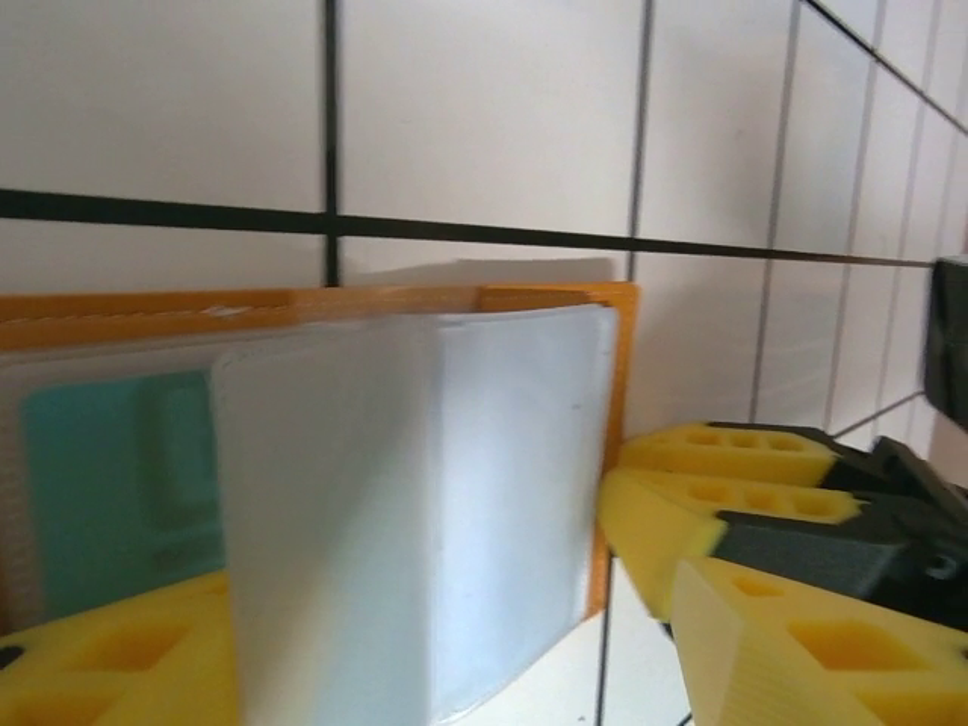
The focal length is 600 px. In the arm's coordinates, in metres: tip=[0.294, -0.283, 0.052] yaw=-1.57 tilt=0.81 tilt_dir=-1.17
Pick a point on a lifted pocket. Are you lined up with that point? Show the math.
Lifted pocket: at (409, 499)
Going straight down, the gripper lands at: (401, 536)
Offset right in the picture: about 0.002 m
Offset up in the picture: about 0.006 m
Picture right, in the arm's axes = (cos(yaw), sin(yaw)) = (cos(-1.57), sin(-1.57)) = (0.001, -1.000)
Picture up, in the arm's axes = (-sin(yaw), cos(yaw)) = (1.000, 0.001)
Move = offset right * picture right + offset up * picture up = 0.002 * (0.001, -1.000) + 0.006 * (1.000, 0.001) = (0.006, -0.002) m
Goal = tip + move = (0.294, -0.283) + (0.006, -0.002) = (0.300, -0.285) m
Distance to move = sqrt(0.006^2 + (-0.002)^2) = 0.006 m
Lined up (within 0.02 m)? 0.006 < 0.02, so yes
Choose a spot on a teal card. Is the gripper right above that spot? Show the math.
Teal card: at (106, 484)
Going straight down, the gripper lands at: (401, 536)
Offset right in the picture: about -0.043 m
Offset up in the picture: about 0.017 m
Picture right, in the arm's axes = (cos(yaw), sin(yaw)) = (cos(-1.57), sin(-1.57)) = (0.001, -1.000)
Picture up, in the arm's axes = (-sin(yaw), cos(yaw)) = (1.000, 0.001)
Move = offset right * picture right + offset up * picture up = -0.043 * (0.001, -1.000) + 0.017 * (1.000, 0.001) = (0.017, 0.043) m
Goal = tip + move = (0.294, -0.283) + (0.017, 0.043) = (0.311, -0.240) m
Distance to move = sqrt(0.017^2 + 0.043^2) = 0.046 m
Lined up (within 0.02 m)? 0.046 >= 0.02, so no
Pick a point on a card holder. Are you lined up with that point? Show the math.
Card holder: at (152, 321)
Going straight down, the gripper lands at: (401, 536)
Offset right in the picture: about -0.034 m
Offset up in the picture: about 0.040 m
Picture right, in the arm's axes = (cos(yaw), sin(yaw)) = (cos(-1.57), sin(-1.57)) = (0.001, -1.000)
Picture up, in the arm's axes = (-sin(yaw), cos(yaw)) = (1.000, 0.001)
Move = offset right * picture right + offset up * picture up = -0.034 * (0.001, -1.000) + 0.040 * (1.000, 0.001) = (0.040, 0.034) m
Goal = tip + move = (0.294, -0.283) + (0.040, 0.034) = (0.334, -0.249) m
Distance to move = sqrt(0.040^2 + 0.034^2) = 0.052 m
Lined up (within 0.02 m)? 0.052 >= 0.02, so no
